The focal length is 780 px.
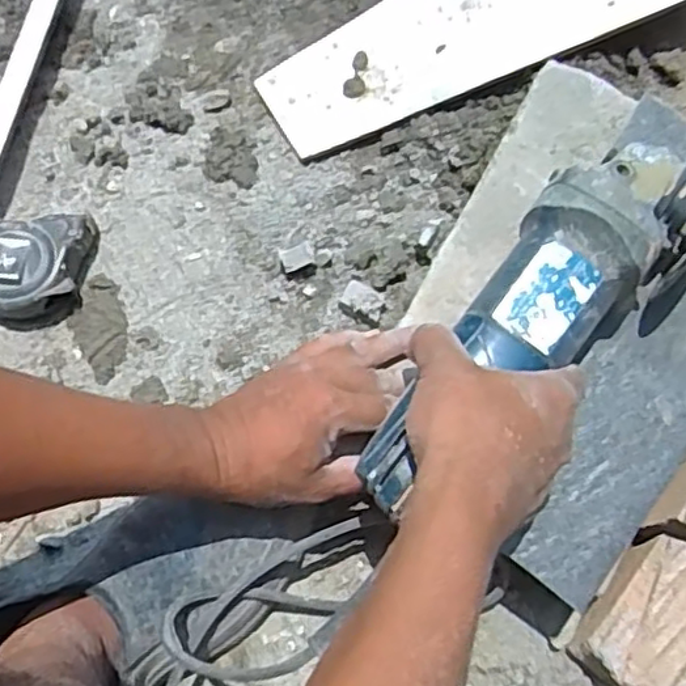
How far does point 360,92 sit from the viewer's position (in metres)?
0.59

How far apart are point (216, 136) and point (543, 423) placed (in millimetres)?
363

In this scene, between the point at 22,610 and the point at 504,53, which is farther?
the point at 504,53

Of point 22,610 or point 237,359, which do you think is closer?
point 22,610

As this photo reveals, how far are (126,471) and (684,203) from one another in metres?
0.33

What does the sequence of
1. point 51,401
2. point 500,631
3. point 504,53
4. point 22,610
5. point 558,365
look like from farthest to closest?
point 504,53 → point 500,631 → point 22,610 → point 558,365 → point 51,401

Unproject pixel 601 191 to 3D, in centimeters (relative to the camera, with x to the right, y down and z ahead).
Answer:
(13.9, -8.1, 41.3)

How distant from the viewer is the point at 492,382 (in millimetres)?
362

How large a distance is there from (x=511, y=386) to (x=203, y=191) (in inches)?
12.73

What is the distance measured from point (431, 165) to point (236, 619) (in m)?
0.35

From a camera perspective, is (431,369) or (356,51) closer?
(431,369)

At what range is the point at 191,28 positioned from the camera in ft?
2.10

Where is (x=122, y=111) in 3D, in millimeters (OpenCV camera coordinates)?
(-172, -181, 617)

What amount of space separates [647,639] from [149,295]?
40.2cm

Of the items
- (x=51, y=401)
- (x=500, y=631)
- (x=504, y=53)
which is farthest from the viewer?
(x=504, y=53)

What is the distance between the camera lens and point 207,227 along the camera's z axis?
0.59 metres

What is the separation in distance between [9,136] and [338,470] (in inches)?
14.86

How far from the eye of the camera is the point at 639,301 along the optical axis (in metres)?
0.48

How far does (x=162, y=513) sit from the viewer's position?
1.634 feet

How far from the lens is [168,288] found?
0.58 meters

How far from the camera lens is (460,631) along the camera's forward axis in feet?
0.97

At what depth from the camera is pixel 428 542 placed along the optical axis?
1.021 feet

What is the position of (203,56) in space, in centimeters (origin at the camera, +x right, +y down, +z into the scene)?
(-11.1, -22.9, 62.8)
